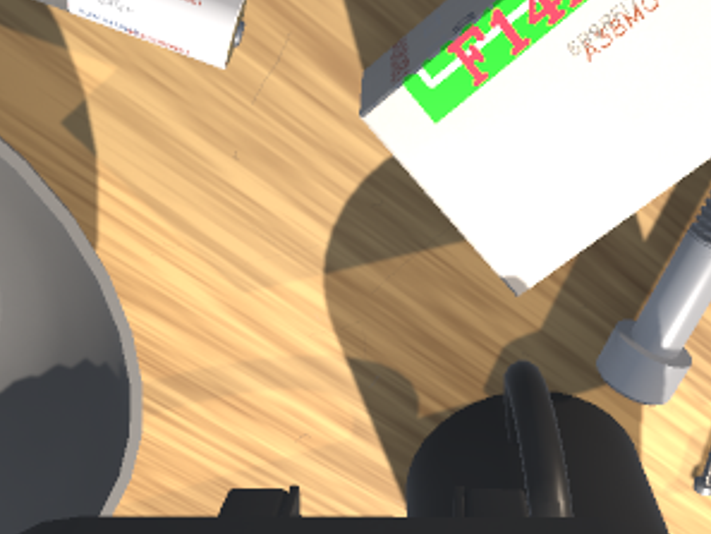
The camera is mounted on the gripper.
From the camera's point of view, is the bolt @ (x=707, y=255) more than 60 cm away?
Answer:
no
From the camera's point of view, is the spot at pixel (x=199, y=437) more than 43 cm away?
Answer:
no
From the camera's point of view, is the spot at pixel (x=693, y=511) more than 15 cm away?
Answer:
yes
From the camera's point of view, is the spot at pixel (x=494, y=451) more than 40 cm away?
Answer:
no
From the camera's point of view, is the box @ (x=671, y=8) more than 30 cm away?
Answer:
no
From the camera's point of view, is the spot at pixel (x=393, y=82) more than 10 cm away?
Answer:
yes
